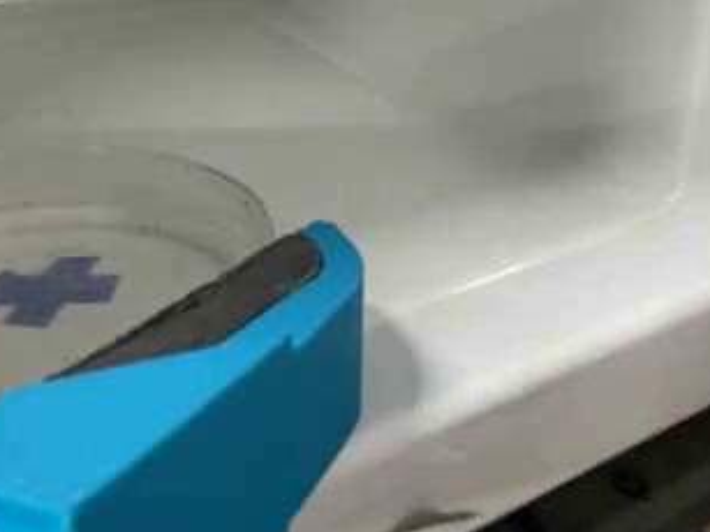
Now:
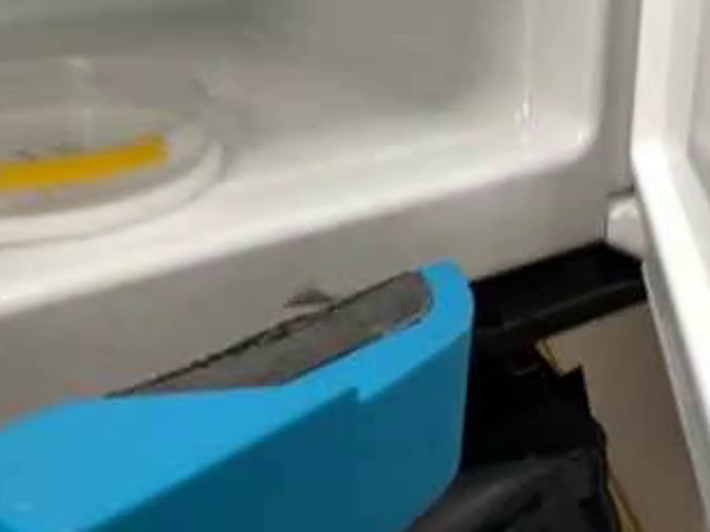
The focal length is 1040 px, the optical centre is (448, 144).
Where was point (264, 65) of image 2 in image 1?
[314, 90]
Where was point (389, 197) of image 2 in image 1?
[528, 365]
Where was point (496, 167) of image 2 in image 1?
[660, 300]
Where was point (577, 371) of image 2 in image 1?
out of view
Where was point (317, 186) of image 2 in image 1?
[423, 336]
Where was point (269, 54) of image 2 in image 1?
[316, 68]
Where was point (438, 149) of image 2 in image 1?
[571, 258]
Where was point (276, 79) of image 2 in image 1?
[332, 116]
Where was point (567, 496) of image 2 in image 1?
out of view
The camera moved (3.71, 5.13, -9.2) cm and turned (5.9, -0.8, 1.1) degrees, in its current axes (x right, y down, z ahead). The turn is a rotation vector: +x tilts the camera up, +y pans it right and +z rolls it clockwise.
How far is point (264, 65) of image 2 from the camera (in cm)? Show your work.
Match in image 1: (314, 90)
Lens distortion: small
Corrected for the turn = (314, 90) rotated by (-5.9, 0.8, -1.1) degrees = (329, 200)
Disparity in y = 200 − 65 = 135 px
Pixels from centre = 200 − 144 = 56 px
Depth = (focal length × move down − pixels from centre × move ahead) ÷ disparity = (1040 × 5.13 − 56 × (-9.2)) ÷ 135 = (5335.2 − (-515.2)) ÷ 135 = 5850.4 ÷ 135 = 43.3 cm
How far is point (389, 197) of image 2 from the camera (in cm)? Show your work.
Match in image 1: (528, 365)
Lens distortion: small
Corrected for the turn = (528, 365) rotated by (-5.9, 0.8, -1.1) degrees = (550, 478)
Disparity in y = 478 − 197 = 281 px
Pixels from centre = 478 − 144 = 334 px
Depth = (focal length × move down − pixels from centre × move ahead) ÷ disparity = (1040 × 5.13 − 334 × (-9.2)) ÷ 281 = (5335.2 − (-3072.8)) ÷ 281 = 8408 ÷ 281 = 29.9 cm
